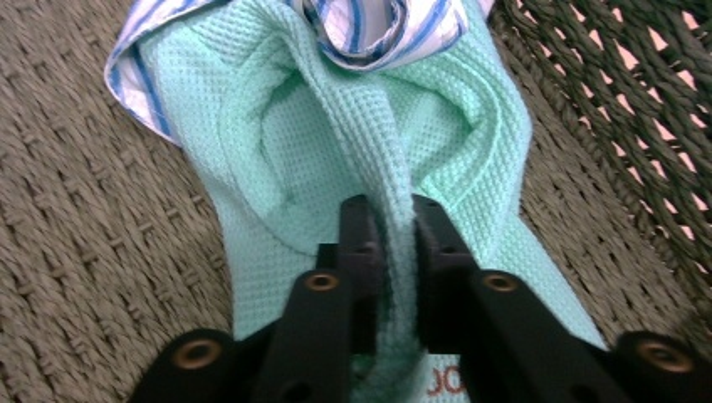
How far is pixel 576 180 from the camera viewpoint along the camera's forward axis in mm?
153

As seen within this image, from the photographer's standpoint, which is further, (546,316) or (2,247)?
(2,247)

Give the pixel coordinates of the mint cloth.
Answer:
[336,151]

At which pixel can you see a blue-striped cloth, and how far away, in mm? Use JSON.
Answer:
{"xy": [361, 34], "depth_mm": 96}

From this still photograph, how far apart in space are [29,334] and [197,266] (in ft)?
0.190

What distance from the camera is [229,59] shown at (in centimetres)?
11.4

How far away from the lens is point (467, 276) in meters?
0.074

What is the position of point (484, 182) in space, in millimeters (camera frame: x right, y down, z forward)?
(39, -6, 110)

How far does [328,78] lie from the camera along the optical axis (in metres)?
0.098

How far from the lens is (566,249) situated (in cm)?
14.8

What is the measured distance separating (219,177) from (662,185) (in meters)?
0.159

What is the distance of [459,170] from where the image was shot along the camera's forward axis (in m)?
0.115

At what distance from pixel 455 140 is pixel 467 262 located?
0.193 feet

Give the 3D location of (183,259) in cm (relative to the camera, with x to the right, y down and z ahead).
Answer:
(-6.3, 2.1, 13.3)

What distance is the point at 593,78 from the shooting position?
5.36 inches

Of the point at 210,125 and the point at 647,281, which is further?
the point at 647,281

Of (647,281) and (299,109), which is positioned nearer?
(299,109)

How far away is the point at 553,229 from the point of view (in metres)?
0.149
